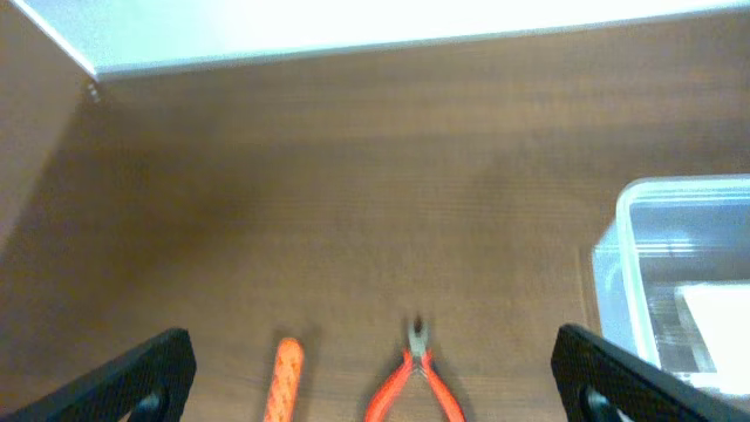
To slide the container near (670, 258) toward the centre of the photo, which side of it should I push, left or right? Right
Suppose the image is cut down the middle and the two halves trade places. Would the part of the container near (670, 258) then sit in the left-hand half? Yes
